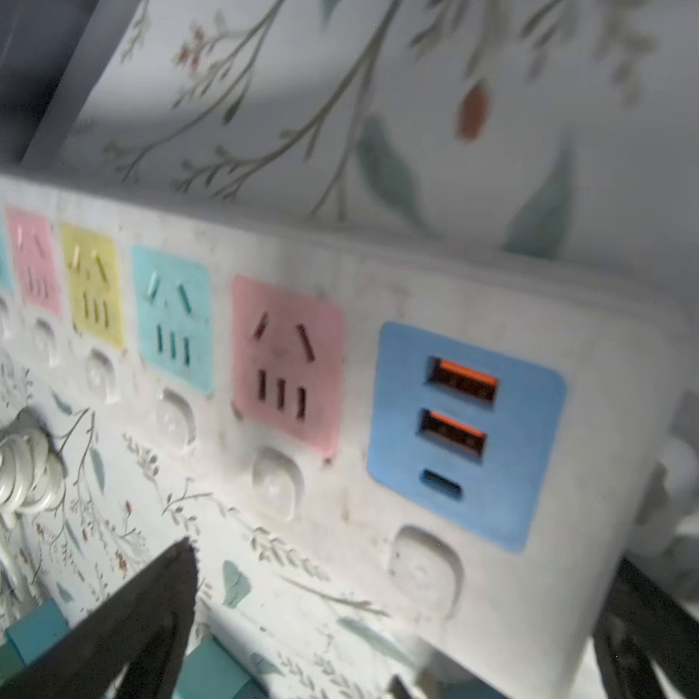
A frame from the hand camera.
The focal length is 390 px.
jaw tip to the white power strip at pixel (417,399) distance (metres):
0.047
